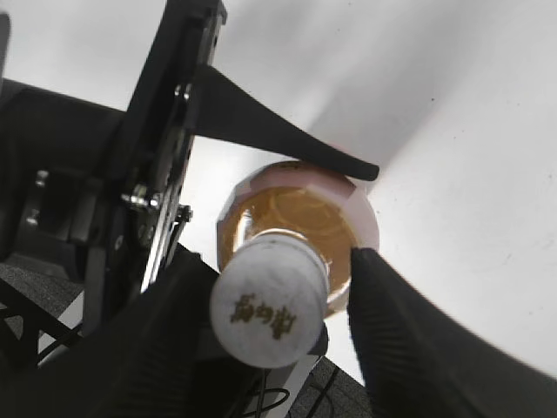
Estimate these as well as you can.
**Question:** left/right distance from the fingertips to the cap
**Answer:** 0.2 cm left

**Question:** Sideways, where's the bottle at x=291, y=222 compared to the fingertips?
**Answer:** 0.5 cm right

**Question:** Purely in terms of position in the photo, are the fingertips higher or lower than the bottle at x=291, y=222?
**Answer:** lower

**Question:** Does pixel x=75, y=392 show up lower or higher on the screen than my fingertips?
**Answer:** lower

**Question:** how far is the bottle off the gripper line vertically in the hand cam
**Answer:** 0.5 cm up

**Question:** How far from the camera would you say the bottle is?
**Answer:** 14.3 cm

